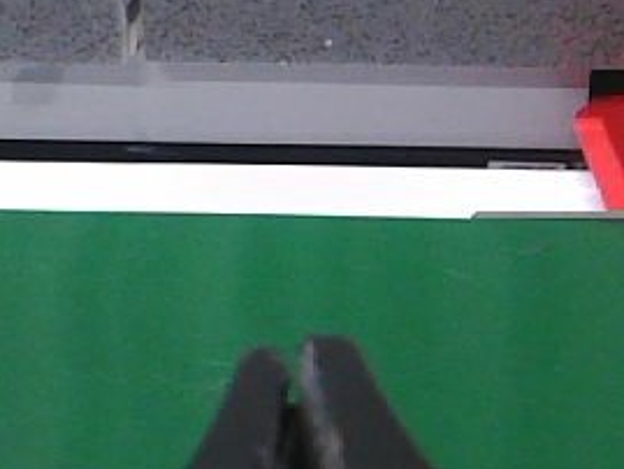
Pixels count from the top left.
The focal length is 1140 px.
**From this vantage point, how far off is the point at column 360, row 56? A rough figure will do. Tell me briefly.**
0.54 m or so.

**From this vantage point, how far off is the point at column 191, row 152? A rough figure will do. Tell me briefly.**
0.59 m or so.

**From this vantage point, how far off is the point at column 119, row 107? A rough figure will do. Tell me briefly.**
0.58 m or so.

**From this vantage point, how far off is the point at column 583, row 214? A rough figure will do. Tell me briefly.**
0.39 m or so.

**From this vantage point, how far off is the point at column 244, row 175? A rough figure will do. Tell me briefly.**
0.57 m or so.

**From this vantage point, how far off is the point at column 365, row 22? A rough figure will do. Tell me briefly.**
0.53 m or so.

**How much is the distance from the point at column 244, row 175 to the point at column 365, row 22? A rough figure will do. Tell me briefly.**
It comes to 0.10 m.

